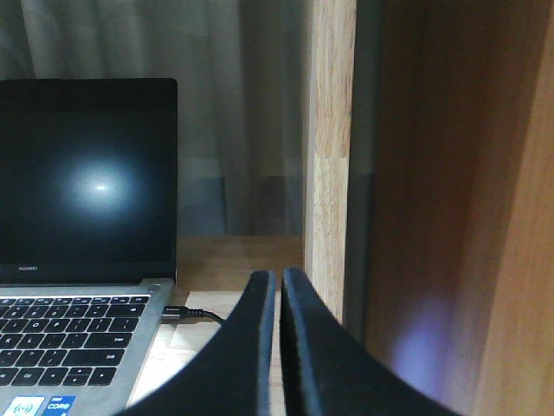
1. please estimate depth for the spot at (x=15, y=35)
Measure in cm. Reply in plain English.
From the viewpoint of this photo, the spot at (x=15, y=35) is 55.4 cm away.
2. please estimate depth for the spot at (x=335, y=112)
Measure in cm. Reply in plain English.
From the viewpoint of this photo, the spot at (x=335, y=112) is 23.9 cm away.
3. please estimate depth for the spot at (x=177, y=269)
Measure in cm. Reply in plain English.
From the viewpoint of this photo, the spot at (x=177, y=269) is 46.0 cm away.
4. please estimate depth for the spot at (x=498, y=284)
Measure in cm. Reply in plain English.
From the viewpoint of this photo, the spot at (x=498, y=284) is 32.5 cm away.
5. please estimate depth for the spot at (x=513, y=187)
Measure in cm. Reply in plain English.
From the viewpoint of this photo, the spot at (x=513, y=187) is 30.1 cm away.
6. please estimate depth for the spot at (x=516, y=191)
Measure in cm. Reply in plain English.
From the viewpoint of this photo, the spot at (x=516, y=191) is 29.9 cm away.
7. Where along the depth axis is the spot at (x=260, y=285), counting from the camera in cm? Reply in plain English.
Relative to the camera, the spot at (x=260, y=285) sits at a depth of 10.2 cm.
